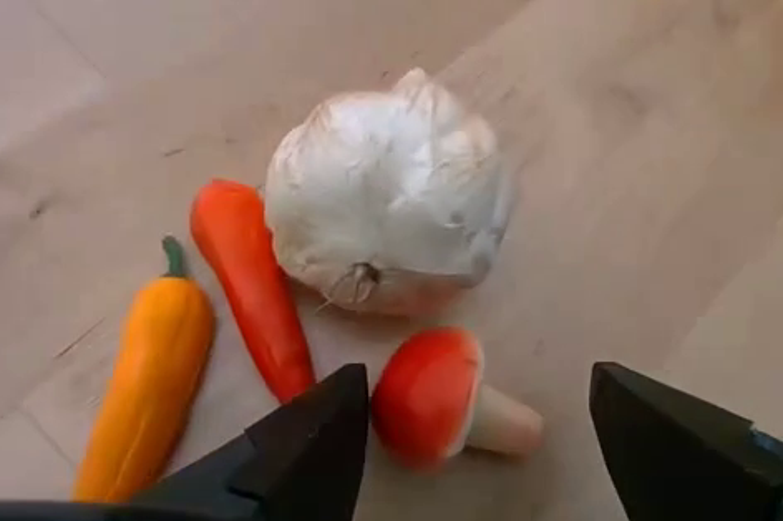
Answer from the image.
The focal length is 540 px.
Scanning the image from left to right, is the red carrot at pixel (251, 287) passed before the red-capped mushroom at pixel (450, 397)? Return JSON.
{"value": "yes"}
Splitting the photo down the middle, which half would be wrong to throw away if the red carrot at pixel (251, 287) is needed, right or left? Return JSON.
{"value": "left"}
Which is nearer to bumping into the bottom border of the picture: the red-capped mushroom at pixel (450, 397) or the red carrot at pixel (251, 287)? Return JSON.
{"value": "the red-capped mushroom"}
